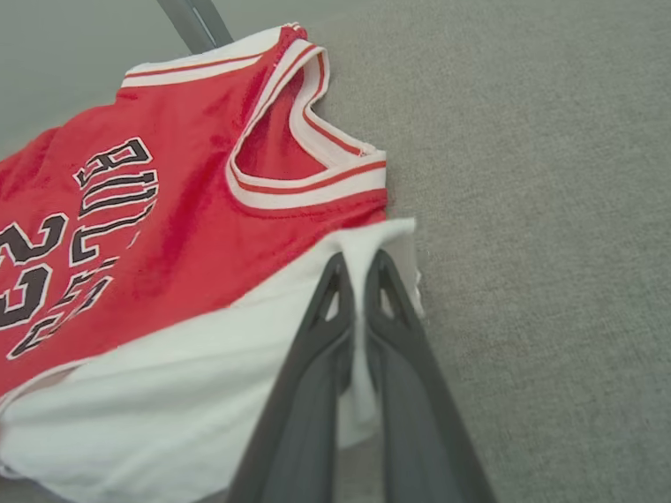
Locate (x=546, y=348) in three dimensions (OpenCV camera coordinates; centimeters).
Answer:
(8.0, 3.7, 16.6)

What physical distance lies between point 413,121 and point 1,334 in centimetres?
25.1

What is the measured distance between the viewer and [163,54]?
677 millimetres

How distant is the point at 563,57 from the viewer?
0.818 ft

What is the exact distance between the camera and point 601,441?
146 millimetres

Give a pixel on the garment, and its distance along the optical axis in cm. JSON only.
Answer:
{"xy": [70, 265], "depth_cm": 24.1}

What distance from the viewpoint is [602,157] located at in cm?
20.2

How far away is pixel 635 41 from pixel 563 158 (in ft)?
0.346

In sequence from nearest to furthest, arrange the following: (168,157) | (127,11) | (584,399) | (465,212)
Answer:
(584,399)
(465,212)
(168,157)
(127,11)

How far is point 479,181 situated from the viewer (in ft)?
0.704

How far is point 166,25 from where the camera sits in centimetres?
64.2

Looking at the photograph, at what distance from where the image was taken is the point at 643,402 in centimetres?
14.8

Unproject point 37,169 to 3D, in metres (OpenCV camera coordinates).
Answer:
(-0.215, -0.059, 0.309)

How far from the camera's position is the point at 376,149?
239 mm

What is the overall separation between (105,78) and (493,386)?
2.518 feet

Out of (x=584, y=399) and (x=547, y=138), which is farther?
(x=547, y=138)

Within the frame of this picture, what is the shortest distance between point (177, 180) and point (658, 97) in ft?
0.864

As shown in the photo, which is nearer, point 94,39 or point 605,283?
point 605,283
